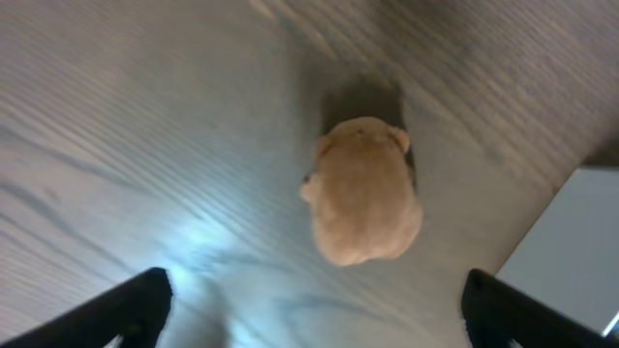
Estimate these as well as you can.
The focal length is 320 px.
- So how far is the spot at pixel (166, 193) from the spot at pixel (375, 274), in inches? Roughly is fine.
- 8 in
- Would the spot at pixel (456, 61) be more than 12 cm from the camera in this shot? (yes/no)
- yes
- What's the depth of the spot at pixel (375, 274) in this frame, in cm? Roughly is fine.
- 30 cm
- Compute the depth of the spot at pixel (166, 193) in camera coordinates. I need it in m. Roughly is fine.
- 0.27 m
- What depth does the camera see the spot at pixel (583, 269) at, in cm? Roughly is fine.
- 24 cm
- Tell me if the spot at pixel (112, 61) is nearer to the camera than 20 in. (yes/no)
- yes
